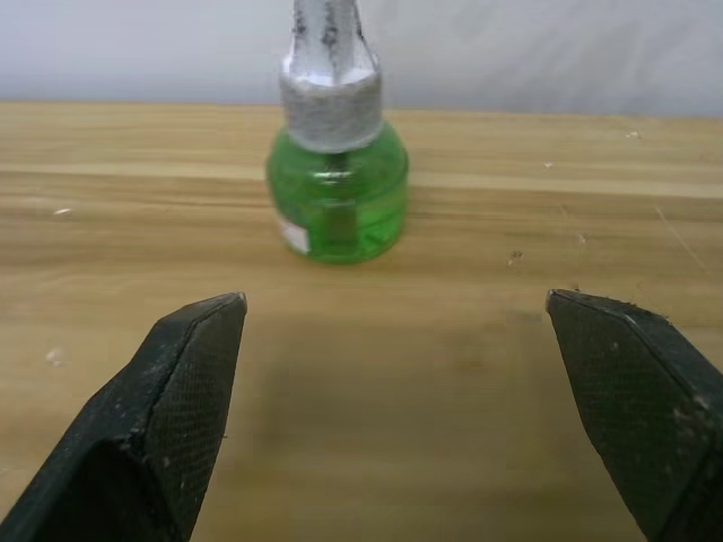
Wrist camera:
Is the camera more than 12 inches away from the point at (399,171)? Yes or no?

No

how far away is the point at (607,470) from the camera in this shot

About 3.3 inches

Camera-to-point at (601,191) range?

About 6.2 inches

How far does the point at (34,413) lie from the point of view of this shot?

About 4.3 inches

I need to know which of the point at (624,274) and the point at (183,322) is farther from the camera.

The point at (624,274)

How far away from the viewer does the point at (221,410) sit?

About 3.1 inches

